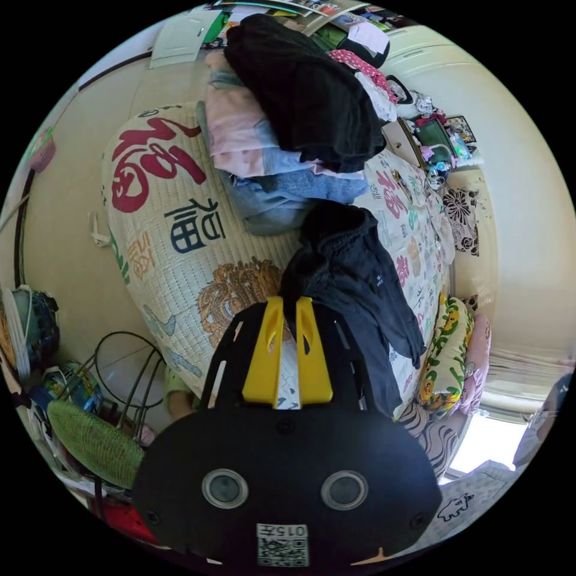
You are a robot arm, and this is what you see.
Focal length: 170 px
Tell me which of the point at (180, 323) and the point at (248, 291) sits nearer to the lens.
the point at (180, 323)
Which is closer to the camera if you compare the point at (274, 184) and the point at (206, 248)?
the point at (274, 184)
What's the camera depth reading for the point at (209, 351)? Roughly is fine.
10 inches
